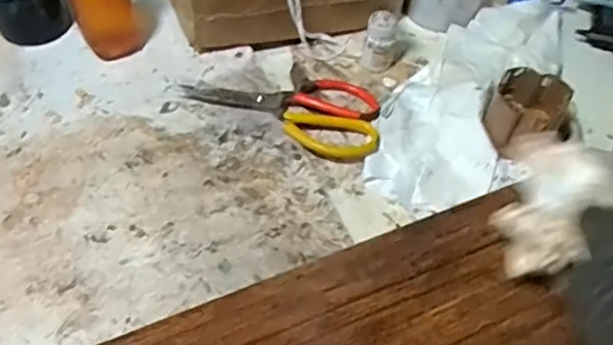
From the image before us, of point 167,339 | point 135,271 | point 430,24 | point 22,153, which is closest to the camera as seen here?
point 167,339

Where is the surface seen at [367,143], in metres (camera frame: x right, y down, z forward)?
(0.060, -0.028, 0.596)

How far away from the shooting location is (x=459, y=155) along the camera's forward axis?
590 millimetres

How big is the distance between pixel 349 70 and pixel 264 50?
0.098 meters

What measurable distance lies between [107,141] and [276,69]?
0.202 meters

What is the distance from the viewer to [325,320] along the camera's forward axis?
384 mm

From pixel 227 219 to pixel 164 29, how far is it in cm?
26.5

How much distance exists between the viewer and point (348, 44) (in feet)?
2.285

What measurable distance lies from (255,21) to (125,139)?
0.184 metres

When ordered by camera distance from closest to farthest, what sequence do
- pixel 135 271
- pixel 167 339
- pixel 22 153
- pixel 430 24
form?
pixel 167 339 → pixel 135 271 → pixel 22 153 → pixel 430 24

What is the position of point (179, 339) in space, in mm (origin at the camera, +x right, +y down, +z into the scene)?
(-78, 102, 373)

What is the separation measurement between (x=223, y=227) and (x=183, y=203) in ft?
0.147

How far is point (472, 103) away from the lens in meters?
0.599

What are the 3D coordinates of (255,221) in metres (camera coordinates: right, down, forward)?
(-0.044, 0.043, 0.531)

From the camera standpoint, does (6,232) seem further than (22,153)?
No

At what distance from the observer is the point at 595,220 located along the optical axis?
38.5 centimetres

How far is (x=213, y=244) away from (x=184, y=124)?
139mm

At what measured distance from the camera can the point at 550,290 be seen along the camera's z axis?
0.401 metres

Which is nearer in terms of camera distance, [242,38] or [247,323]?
[247,323]

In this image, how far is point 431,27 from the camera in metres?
0.715

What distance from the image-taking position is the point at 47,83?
2.026 feet

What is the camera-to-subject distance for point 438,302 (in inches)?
15.60
